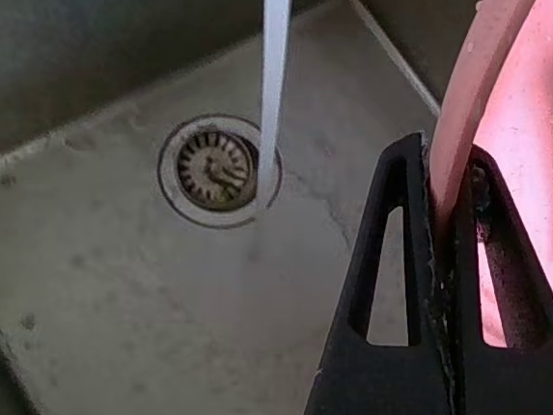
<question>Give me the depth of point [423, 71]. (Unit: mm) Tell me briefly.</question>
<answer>In camera coordinates, point [423, 71] has a depth of 651 mm.</answer>
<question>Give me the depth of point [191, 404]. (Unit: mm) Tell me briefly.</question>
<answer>In camera coordinates, point [191, 404] has a depth of 552 mm.</answer>
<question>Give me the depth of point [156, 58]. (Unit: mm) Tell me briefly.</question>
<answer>In camera coordinates, point [156, 58] has a depth of 553 mm.</answer>
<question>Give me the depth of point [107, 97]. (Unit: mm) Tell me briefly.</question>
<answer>In camera coordinates, point [107, 97] has a depth of 568 mm.</answer>
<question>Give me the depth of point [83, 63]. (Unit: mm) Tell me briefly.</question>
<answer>In camera coordinates, point [83, 63] has a depth of 498 mm.</answer>
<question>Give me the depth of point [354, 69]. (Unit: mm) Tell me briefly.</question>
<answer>In camera coordinates, point [354, 69] has a depth of 647 mm.</answer>
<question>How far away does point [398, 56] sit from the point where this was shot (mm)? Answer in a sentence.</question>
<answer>The distance from the camera to point [398, 56] comes out to 660 mm.</answer>
